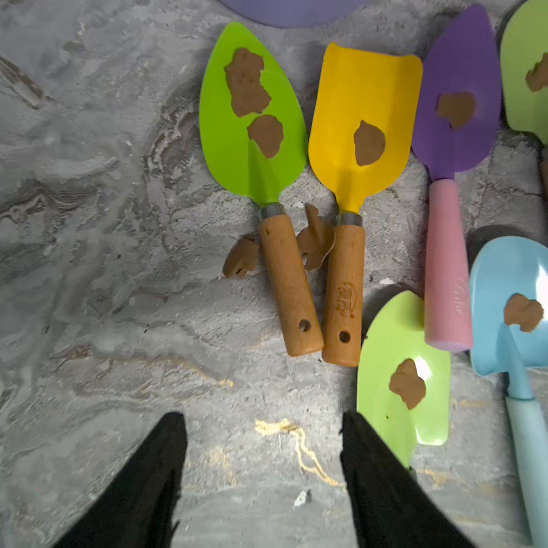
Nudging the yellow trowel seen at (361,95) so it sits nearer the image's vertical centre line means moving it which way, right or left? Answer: left
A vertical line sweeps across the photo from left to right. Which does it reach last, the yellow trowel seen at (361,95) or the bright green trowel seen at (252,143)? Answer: the yellow trowel
